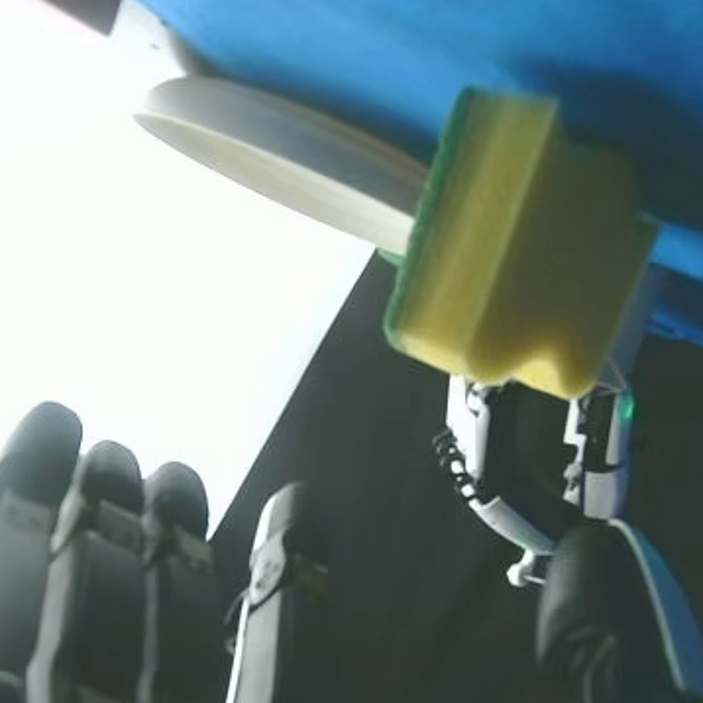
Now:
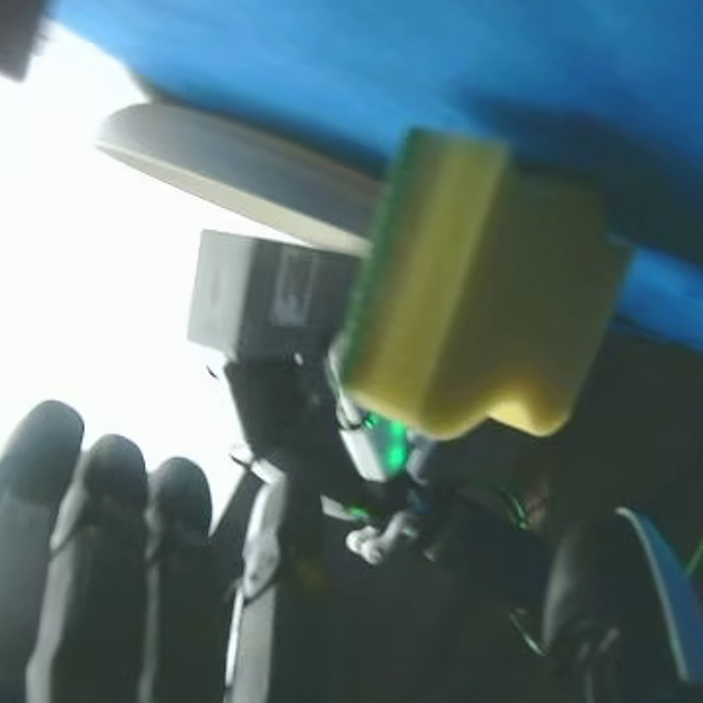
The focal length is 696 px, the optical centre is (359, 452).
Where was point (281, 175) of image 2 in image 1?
[323, 146]
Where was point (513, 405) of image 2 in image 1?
[546, 360]
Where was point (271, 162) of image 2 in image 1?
[314, 133]
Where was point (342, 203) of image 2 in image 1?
[381, 174]
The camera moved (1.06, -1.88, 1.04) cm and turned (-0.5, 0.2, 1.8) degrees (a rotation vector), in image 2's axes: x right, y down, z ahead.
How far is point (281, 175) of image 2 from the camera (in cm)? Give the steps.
Match in image 1: (323, 146)
Lens distortion: too large to triangulate
Depth by eye ≈ 26.1 cm
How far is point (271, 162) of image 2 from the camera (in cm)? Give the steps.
Match in image 1: (314, 133)
Lens distortion: too large to triangulate
Depth by eye ≈ 26.1 cm
